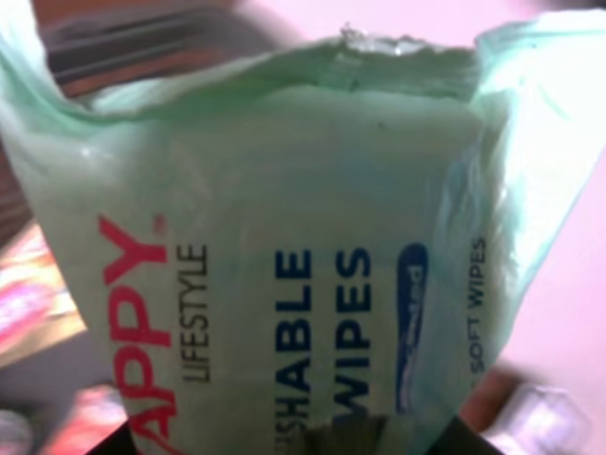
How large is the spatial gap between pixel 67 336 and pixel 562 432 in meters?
0.650

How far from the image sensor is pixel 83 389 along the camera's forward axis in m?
0.384

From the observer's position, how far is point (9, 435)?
13.22 inches

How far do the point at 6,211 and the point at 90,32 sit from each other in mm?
180

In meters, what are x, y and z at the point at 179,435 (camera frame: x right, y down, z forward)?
(-0.018, 0.030, 0.059)

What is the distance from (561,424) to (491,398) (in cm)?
9.8

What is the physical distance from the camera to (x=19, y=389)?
0.360 metres

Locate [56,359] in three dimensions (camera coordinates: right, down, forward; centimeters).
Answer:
(-23.6, 12.6, 38.5)

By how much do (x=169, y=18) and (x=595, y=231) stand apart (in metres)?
0.519

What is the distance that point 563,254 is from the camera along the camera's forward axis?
53.1cm

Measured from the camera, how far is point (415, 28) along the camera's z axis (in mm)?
512

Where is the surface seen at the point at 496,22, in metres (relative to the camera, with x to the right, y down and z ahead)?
(0.217, -0.230, 0.459)

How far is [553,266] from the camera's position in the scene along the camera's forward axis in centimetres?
54.7

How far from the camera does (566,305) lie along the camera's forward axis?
1.848ft

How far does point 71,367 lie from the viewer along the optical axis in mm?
388

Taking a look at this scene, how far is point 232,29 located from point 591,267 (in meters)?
0.506

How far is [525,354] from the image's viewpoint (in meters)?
0.644

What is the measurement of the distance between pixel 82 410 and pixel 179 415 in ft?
1.289
